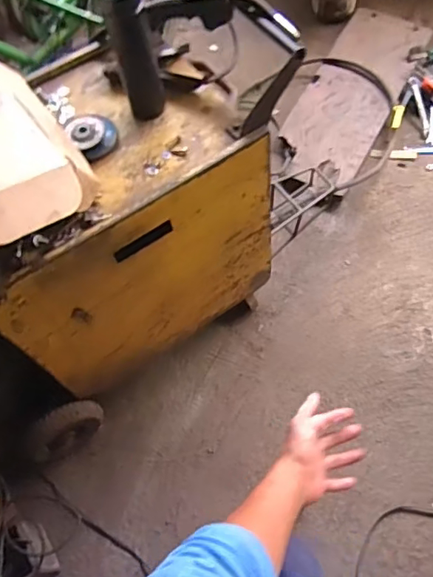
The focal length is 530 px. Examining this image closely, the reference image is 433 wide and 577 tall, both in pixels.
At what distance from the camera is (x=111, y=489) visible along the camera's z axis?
1.361m

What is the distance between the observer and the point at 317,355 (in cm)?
146.3

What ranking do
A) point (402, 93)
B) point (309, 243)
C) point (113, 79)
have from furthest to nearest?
1. point (402, 93)
2. point (309, 243)
3. point (113, 79)

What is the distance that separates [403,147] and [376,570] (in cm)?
131.2

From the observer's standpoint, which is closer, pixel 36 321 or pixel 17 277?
pixel 17 277

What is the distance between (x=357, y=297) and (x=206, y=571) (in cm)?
125.6

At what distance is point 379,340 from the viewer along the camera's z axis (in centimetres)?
145.2

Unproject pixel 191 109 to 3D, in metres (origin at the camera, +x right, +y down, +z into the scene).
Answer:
(-0.045, -0.331, 1.003)

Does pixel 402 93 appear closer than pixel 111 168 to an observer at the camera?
No

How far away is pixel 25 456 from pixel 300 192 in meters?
0.970

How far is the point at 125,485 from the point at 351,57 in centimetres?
162.4

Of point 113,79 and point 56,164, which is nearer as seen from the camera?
point 56,164

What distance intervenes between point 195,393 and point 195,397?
12 millimetres

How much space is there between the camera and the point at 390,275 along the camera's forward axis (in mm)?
1540

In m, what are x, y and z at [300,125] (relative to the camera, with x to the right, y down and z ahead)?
(0.286, -0.553, 1.804)

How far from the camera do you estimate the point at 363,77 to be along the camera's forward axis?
1.880m

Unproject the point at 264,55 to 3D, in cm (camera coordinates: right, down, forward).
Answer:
(15.5, -73.2, 168.7)

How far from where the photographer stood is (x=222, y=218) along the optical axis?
106.7cm

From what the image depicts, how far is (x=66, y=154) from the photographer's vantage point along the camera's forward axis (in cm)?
85.0

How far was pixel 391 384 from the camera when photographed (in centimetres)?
139.8

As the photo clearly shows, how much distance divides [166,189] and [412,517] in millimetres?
963

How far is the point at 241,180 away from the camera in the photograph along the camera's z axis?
3.285ft

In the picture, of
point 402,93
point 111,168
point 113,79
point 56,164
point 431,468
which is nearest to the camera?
point 56,164
